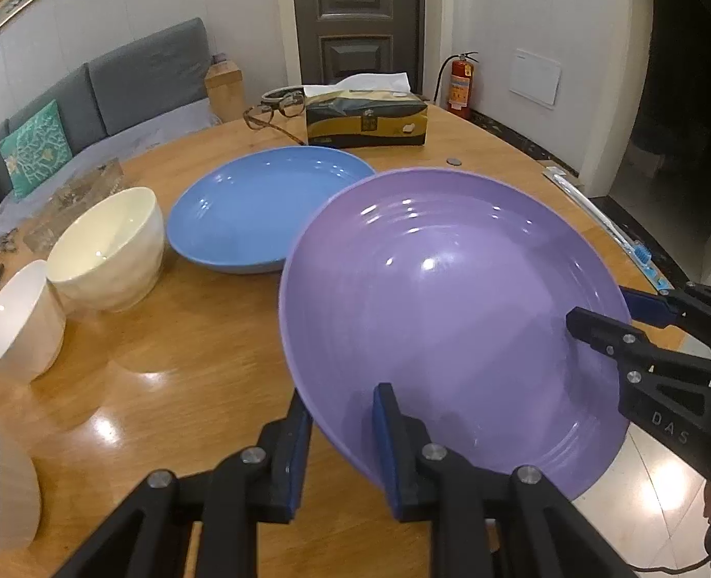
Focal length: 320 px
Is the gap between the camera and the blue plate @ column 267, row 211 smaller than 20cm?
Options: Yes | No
No

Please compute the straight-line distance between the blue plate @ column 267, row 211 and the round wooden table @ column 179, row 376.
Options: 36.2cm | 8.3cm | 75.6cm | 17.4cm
17.4cm

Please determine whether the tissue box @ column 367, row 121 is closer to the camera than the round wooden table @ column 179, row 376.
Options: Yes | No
No

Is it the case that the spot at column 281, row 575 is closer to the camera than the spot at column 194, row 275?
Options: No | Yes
Yes

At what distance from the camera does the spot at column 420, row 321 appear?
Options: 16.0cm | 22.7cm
16.0cm

